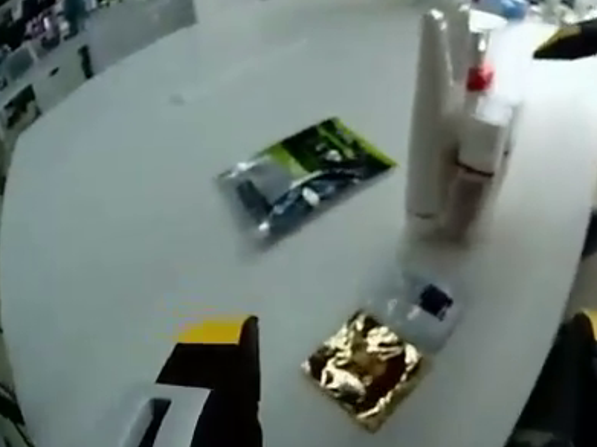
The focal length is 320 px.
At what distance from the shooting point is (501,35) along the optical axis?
53.2cm

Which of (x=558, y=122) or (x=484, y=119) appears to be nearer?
(x=484, y=119)

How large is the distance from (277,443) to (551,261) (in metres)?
0.251

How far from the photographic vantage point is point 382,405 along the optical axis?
17.9cm

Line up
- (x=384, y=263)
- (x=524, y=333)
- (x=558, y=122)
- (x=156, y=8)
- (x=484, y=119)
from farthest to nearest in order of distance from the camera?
(x=156, y=8)
(x=558, y=122)
(x=384, y=263)
(x=524, y=333)
(x=484, y=119)

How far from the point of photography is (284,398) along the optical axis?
7.72 inches

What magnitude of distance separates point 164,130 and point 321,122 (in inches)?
9.73

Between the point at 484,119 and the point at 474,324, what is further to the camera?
the point at 474,324

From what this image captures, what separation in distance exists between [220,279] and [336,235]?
4.18 inches

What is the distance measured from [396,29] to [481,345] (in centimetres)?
65.6

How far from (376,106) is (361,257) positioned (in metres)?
0.230

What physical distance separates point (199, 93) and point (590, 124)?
0.619 metres

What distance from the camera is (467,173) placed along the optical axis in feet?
0.601

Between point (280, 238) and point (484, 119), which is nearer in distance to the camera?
point (484, 119)

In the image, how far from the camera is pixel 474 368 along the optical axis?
17.7cm

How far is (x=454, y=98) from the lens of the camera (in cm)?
15.4

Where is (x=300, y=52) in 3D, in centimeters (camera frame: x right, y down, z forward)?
(-1.4, -31.7, 55.7)

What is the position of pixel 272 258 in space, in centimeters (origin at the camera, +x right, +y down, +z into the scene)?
(-2.2, 2.9, 27.0)

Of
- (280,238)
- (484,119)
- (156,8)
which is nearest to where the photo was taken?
(484,119)

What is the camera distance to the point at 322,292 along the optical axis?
9.50 inches

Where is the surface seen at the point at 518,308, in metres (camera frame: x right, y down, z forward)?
(0.154, 0.069, 0.192)

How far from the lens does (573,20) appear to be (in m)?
0.618

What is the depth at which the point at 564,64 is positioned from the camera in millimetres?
420
